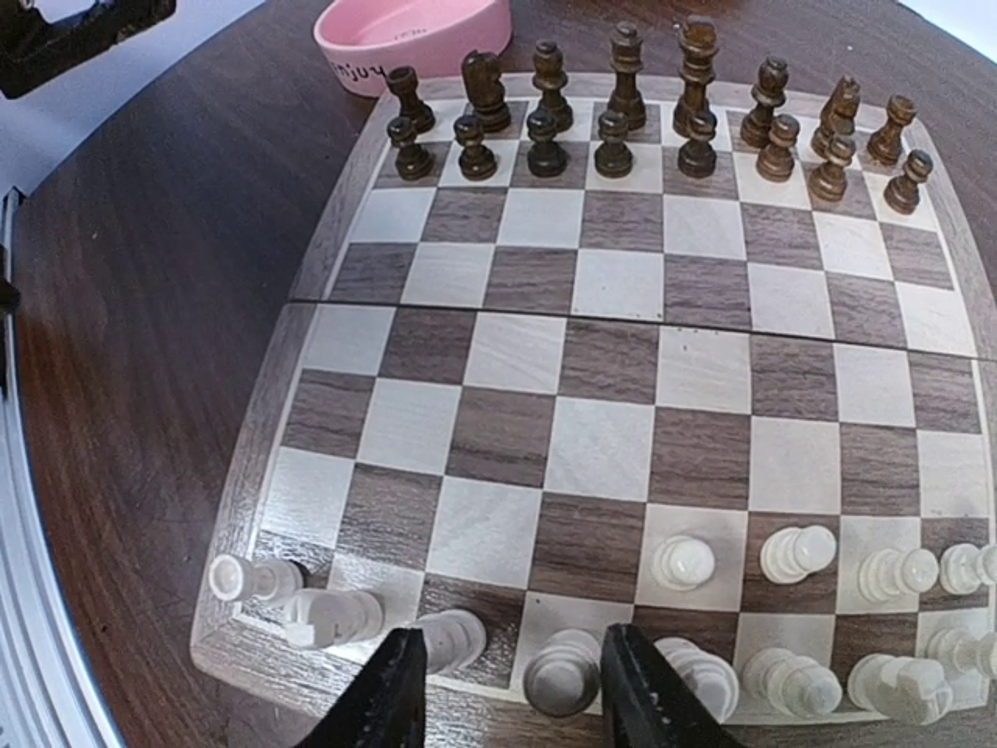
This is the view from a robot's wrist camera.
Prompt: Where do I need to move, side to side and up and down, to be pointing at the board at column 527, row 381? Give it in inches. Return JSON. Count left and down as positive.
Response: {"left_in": -0.2, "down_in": -0.7}

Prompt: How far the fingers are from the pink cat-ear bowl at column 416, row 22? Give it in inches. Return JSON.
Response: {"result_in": 14.7}

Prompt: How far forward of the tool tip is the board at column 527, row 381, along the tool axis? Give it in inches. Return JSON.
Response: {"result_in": 3.5}

